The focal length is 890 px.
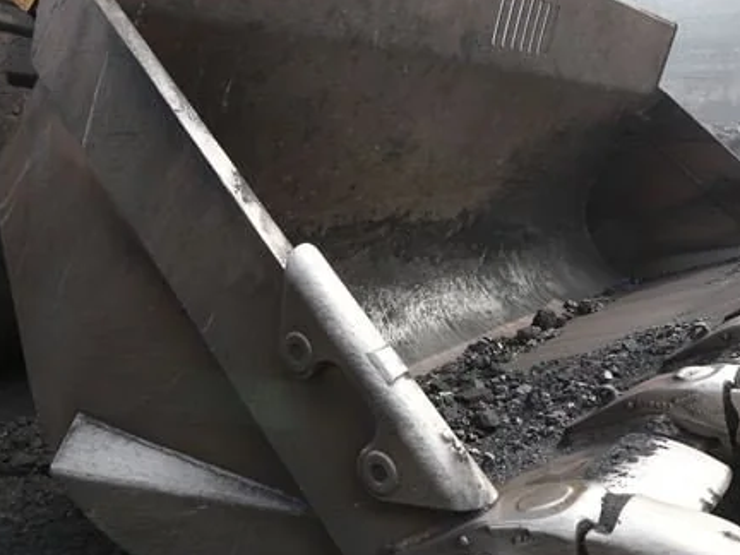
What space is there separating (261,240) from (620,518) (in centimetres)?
60

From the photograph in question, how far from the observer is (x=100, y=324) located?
56.4 inches

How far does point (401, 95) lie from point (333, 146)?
0.93 feet

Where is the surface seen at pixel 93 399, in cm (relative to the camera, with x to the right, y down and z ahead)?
(-44, 19, 144)

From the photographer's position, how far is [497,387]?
2.23 m

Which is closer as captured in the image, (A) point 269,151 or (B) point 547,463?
(B) point 547,463

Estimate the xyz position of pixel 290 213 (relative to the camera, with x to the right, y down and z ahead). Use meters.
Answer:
(-0.21, -0.17, 2.40)

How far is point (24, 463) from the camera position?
2.30m

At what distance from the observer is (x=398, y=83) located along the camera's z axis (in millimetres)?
2527

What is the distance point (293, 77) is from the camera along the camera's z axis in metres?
2.20

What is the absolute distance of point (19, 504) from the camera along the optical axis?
2083 millimetres

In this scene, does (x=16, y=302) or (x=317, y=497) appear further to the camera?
(x=16, y=302)

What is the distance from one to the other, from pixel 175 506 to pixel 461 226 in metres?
1.93

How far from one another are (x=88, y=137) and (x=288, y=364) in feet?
1.69

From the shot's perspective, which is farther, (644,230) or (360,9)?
(644,230)

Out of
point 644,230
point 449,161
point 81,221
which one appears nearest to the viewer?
point 81,221

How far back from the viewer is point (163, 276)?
1.34 meters

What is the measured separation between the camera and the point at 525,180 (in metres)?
3.37

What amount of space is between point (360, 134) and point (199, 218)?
1.28 metres

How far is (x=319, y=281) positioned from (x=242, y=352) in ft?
0.54

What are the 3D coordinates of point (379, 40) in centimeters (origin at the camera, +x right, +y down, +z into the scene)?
(3, -64, 237)

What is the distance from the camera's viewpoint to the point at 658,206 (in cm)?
369

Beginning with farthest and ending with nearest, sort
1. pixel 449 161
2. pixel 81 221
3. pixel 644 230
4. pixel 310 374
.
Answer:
pixel 644 230 → pixel 449 161 → pixel 81 221 → pixel 310 374
